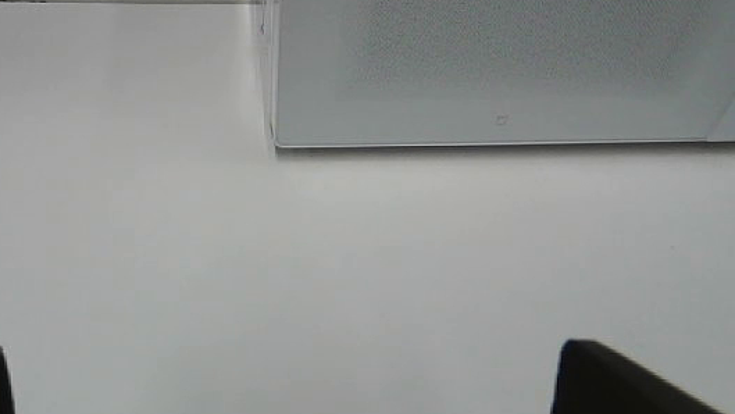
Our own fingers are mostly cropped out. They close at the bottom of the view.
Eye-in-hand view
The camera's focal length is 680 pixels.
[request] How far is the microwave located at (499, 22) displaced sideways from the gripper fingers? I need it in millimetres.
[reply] Something like 139 mm to the right.
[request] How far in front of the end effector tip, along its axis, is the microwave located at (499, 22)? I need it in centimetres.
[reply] Around 34.8 cm forward.
